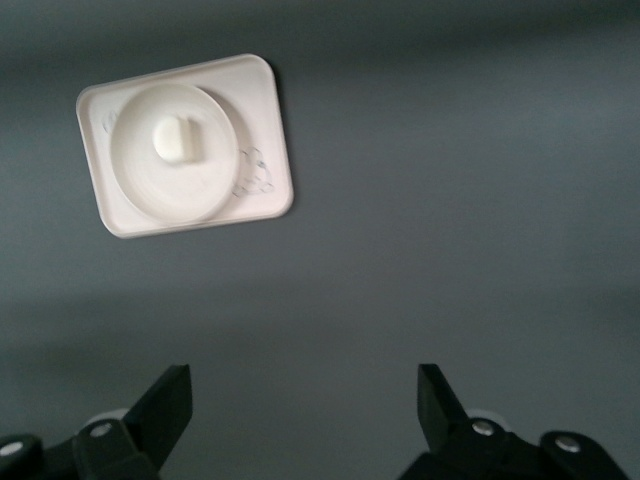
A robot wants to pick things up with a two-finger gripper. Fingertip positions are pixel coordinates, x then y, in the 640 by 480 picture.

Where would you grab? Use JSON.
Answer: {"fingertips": [[169, 167], [194, 113]]}

